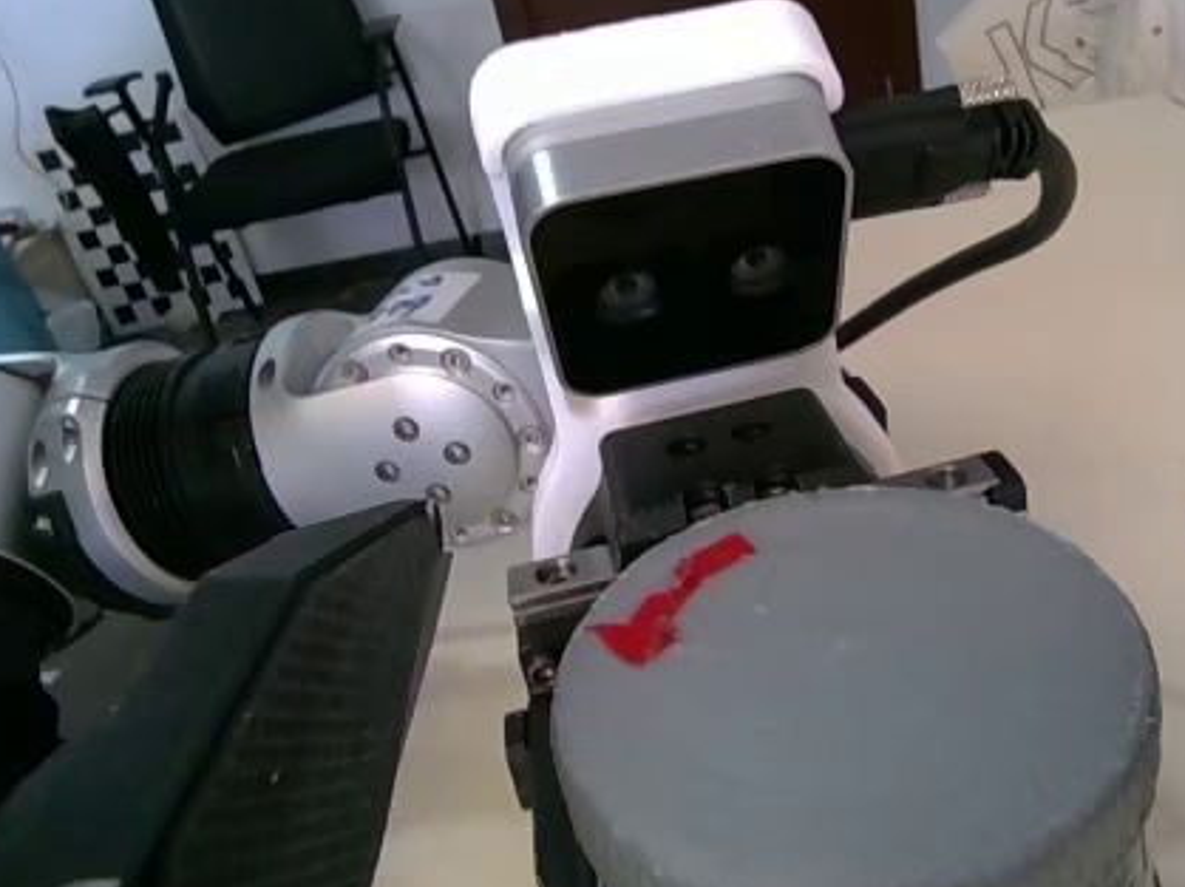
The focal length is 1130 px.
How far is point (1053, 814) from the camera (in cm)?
7.4
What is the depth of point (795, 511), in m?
0.104
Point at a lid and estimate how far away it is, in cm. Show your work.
Position in the image: (857, 715)
Edge pixels: (554, 738), (1158, 738)
Size in the image = 1158 - 554 = 604 px
Actual size: about 4.5 cm
Distance from the camera = focal length * actual size / size in the image = 1130 * 4.5 / 604 = 8.4 cm
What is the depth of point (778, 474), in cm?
15.6
